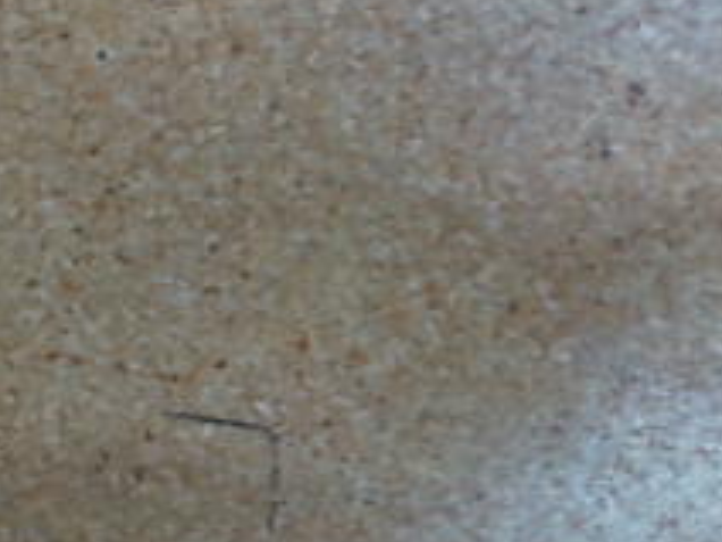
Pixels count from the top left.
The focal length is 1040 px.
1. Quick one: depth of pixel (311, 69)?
It's 139 mm away.
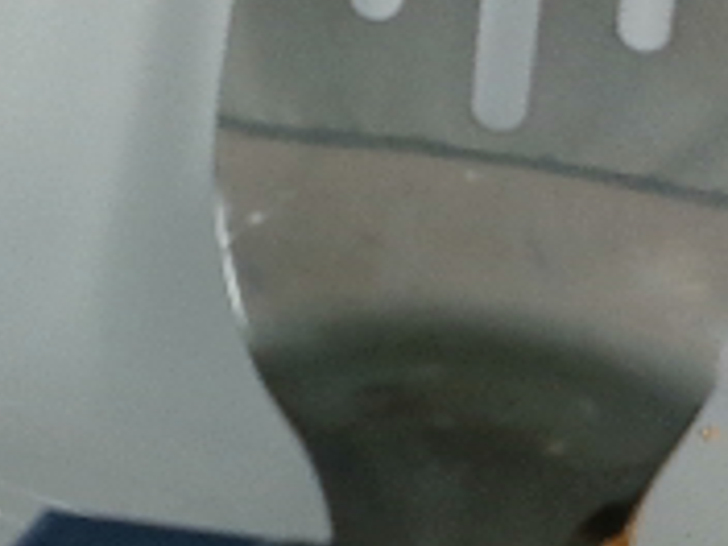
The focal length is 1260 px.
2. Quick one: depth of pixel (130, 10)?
It's 178 mm away.
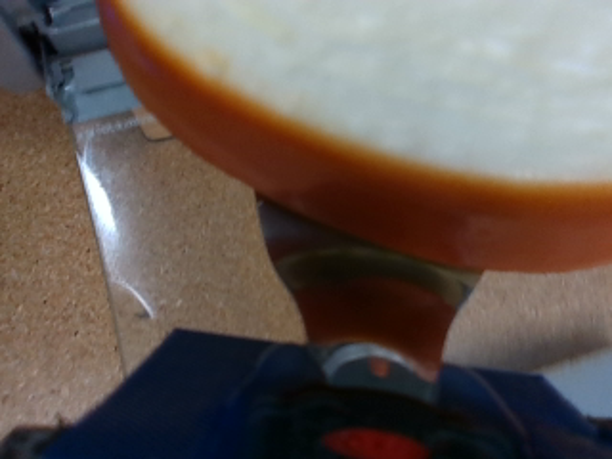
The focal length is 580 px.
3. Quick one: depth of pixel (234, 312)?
It's 263 mm away.
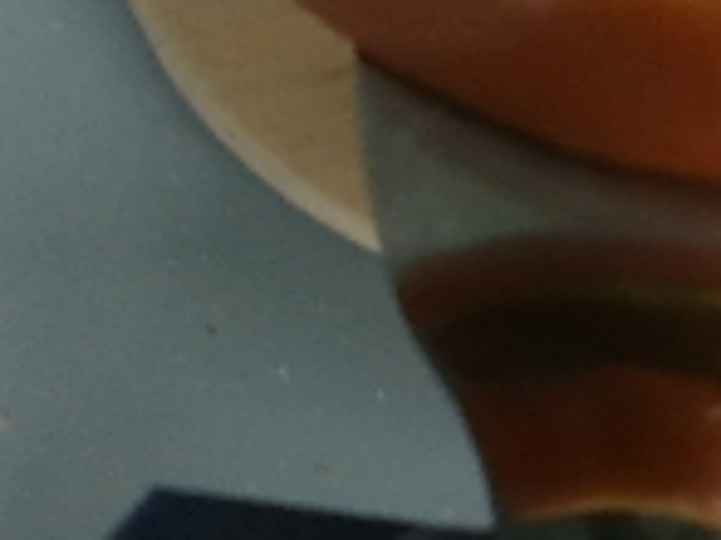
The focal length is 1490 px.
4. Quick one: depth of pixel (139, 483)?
It's 156 mm away.
